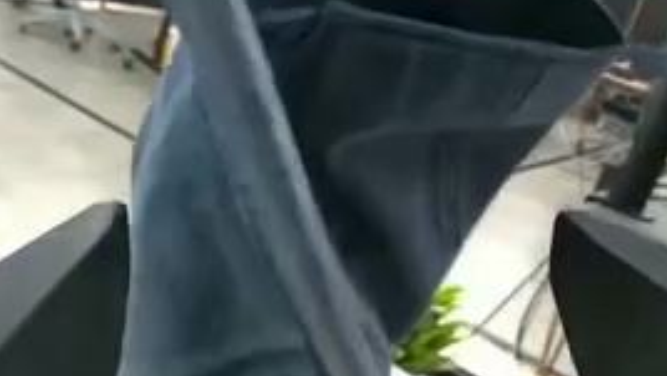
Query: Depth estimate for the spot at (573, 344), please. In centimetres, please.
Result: Close to 10.4 centimetres.
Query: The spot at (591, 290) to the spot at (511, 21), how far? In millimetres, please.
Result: roughly 140 millimetres
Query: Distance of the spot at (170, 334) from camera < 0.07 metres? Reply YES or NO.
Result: NO
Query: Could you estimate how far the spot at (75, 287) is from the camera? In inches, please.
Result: Roughly 3.3 inches from the viewpoint.
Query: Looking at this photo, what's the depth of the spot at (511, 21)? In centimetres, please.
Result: Looks like 22.5 centimetres.
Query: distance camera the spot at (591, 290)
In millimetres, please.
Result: 99 millimetres from the camera.
